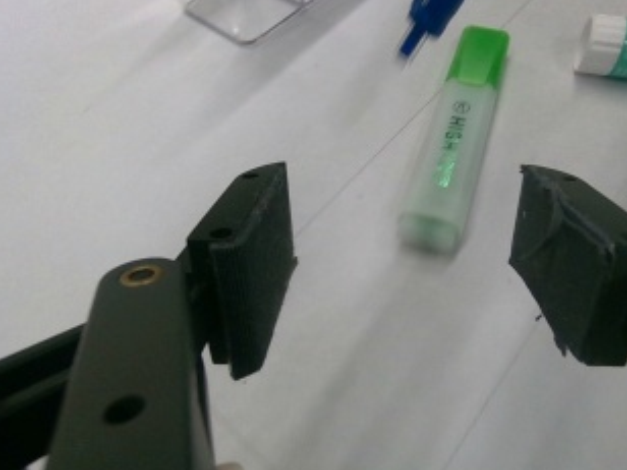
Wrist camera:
In camera coordinates, the green highlighter seen at (457, 139) has a depth of 18 centimeters.
